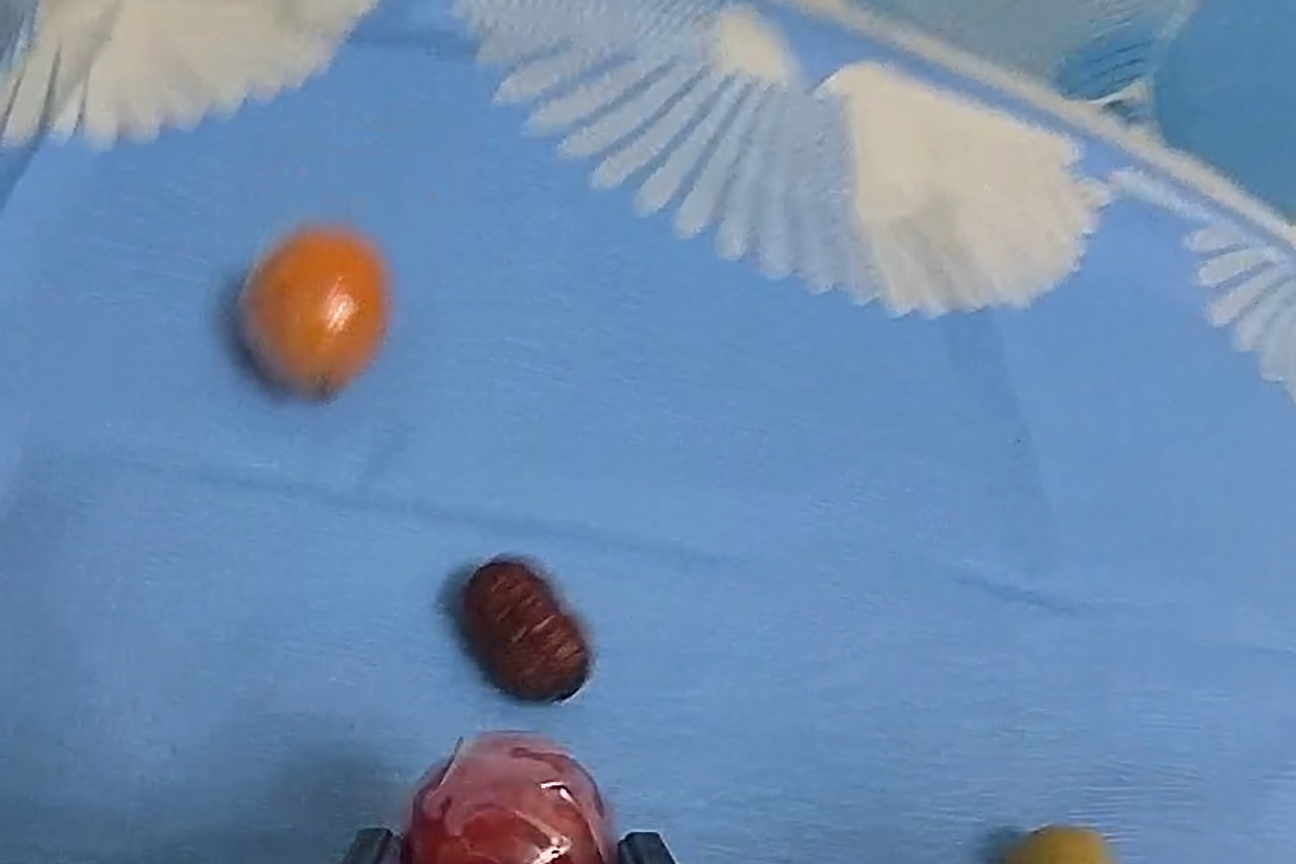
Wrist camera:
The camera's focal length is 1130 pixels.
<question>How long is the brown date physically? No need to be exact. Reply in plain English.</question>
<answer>35 mm or so.</answer>
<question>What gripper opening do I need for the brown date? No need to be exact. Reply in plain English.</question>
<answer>23 mm, roughly.</answer>
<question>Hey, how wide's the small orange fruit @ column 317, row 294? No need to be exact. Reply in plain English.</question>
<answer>About 41 mm.</answer>
